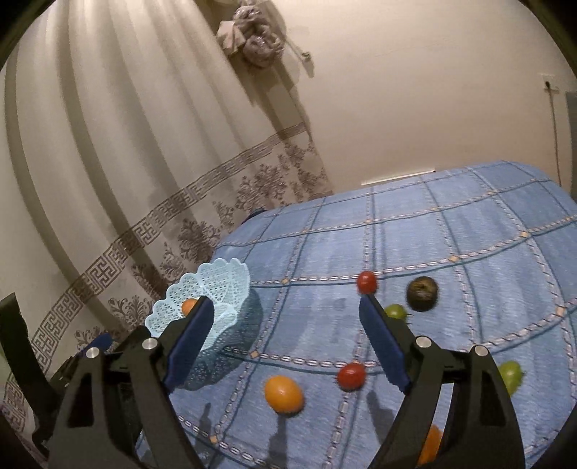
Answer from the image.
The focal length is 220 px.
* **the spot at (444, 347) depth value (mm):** 155
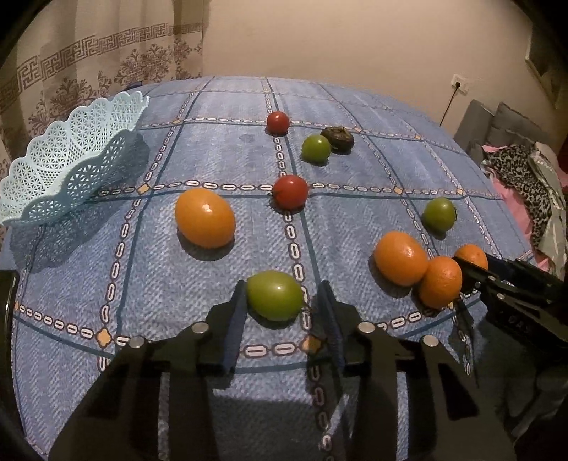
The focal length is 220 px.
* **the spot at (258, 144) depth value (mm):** 219
